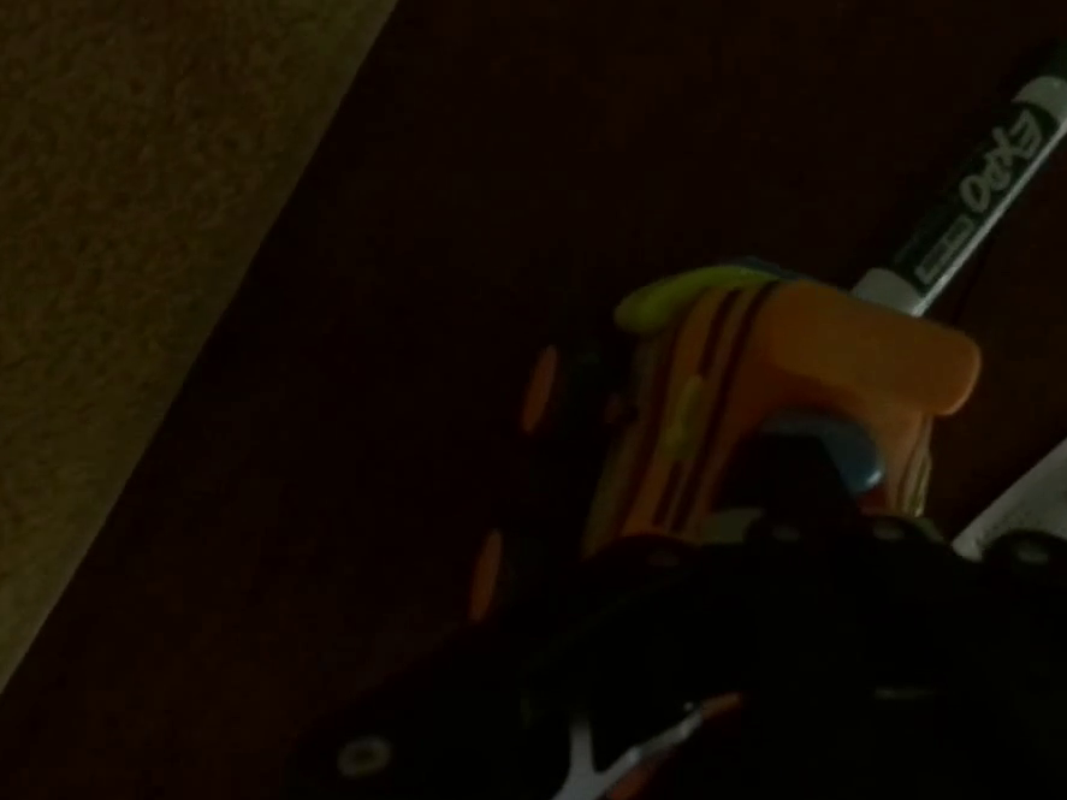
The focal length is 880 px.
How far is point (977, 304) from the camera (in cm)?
24.7
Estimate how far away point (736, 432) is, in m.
0.167
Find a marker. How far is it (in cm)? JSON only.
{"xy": [954, 226], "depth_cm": 23.3}
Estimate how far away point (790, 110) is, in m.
0.227
